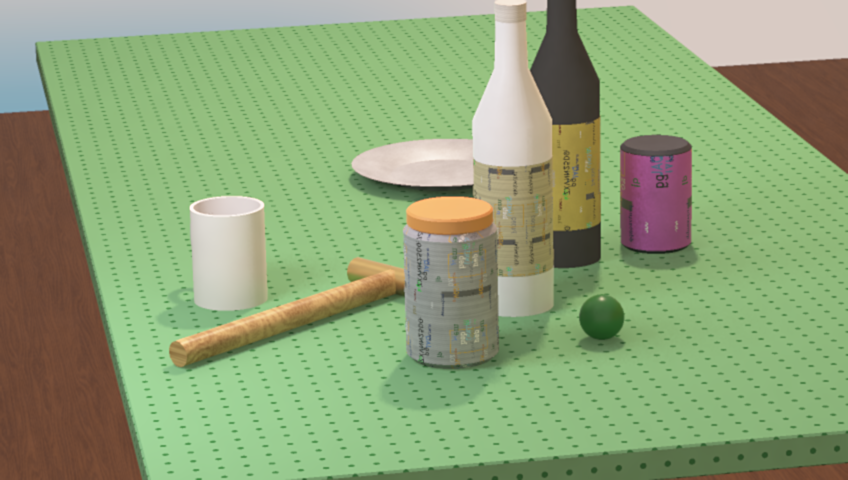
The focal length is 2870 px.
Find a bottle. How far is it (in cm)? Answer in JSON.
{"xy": [516, 169], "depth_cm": 272.7}
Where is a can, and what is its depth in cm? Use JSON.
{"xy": [656, 194], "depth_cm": 293.6}
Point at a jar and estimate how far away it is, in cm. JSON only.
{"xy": [451, 282], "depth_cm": 259.6}
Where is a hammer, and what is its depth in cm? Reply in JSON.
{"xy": [295, 313], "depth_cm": 273.2}
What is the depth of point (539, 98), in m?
2.736
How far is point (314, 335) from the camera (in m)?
2.728
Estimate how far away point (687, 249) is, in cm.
297.1
